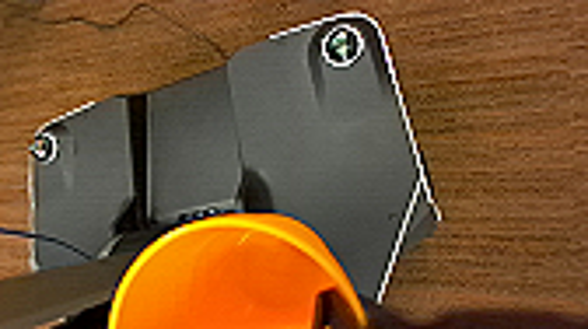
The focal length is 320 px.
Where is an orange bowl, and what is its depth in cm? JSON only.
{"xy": [232, 274], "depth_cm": 16.0}
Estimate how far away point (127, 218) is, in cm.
49.4
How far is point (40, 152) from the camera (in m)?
0.553
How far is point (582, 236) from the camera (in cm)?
51.8
